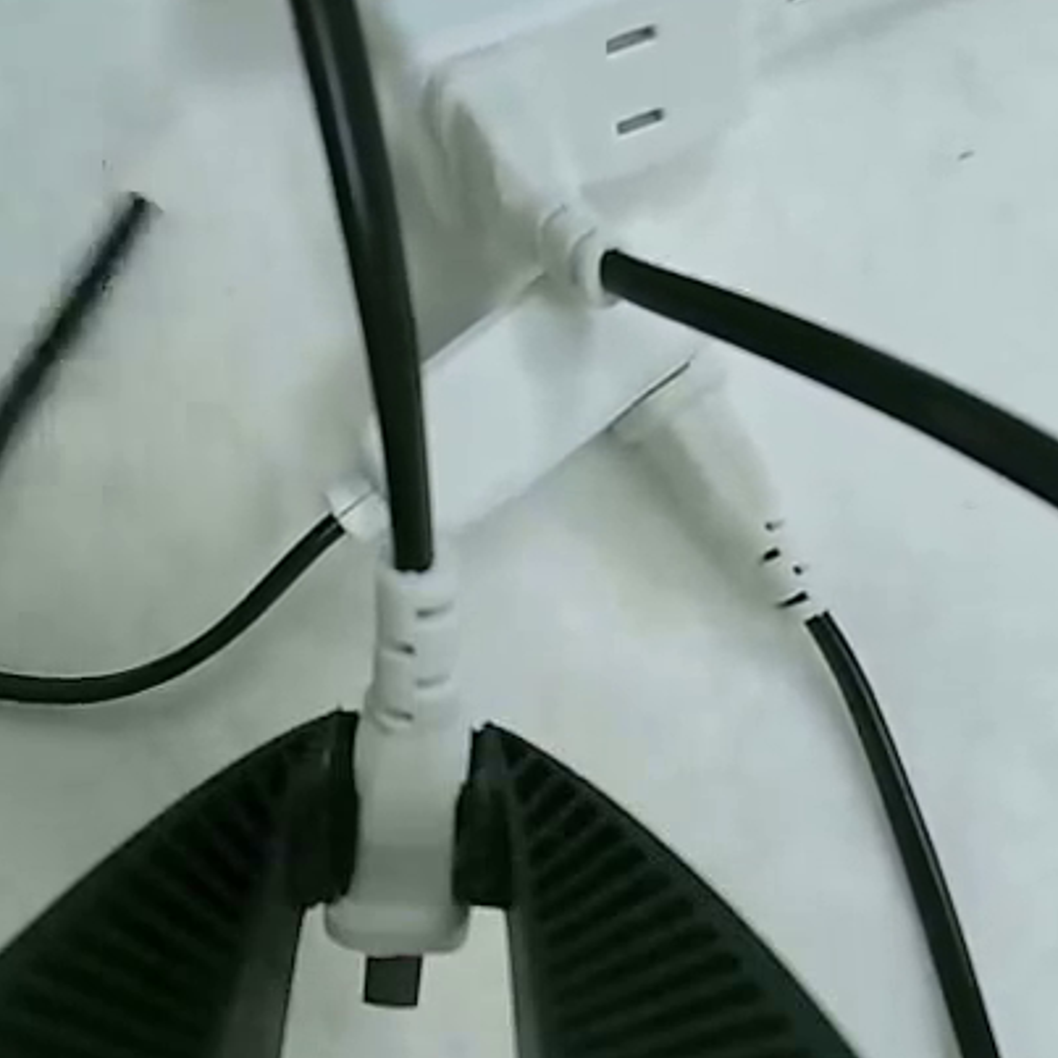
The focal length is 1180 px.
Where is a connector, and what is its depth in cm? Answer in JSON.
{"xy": [400, 912], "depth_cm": 13.1}
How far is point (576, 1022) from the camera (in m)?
0.091
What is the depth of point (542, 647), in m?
0.174
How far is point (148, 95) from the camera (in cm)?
19.5
